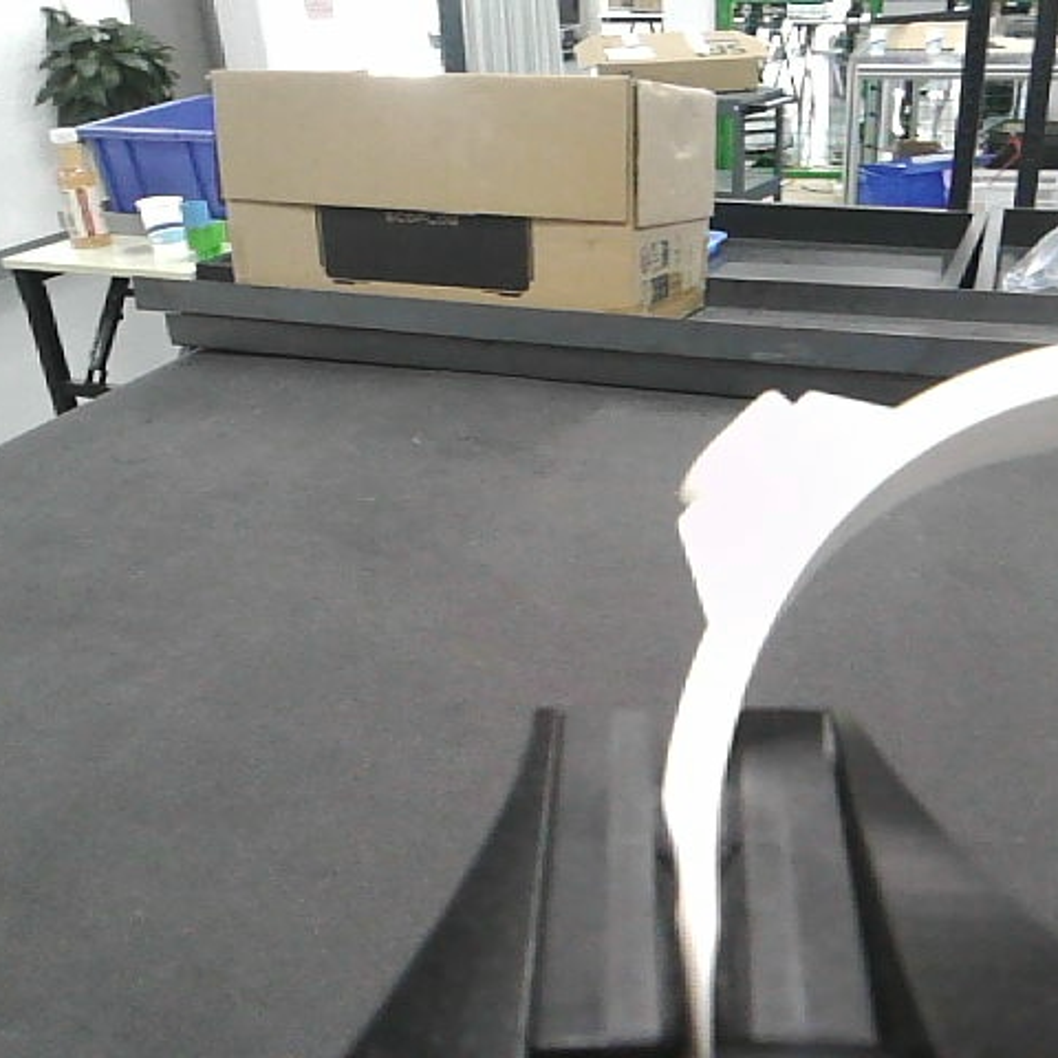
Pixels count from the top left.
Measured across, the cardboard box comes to 0.2 meters.
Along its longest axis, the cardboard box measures 0.5 meters.
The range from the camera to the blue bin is 1.8 meters.
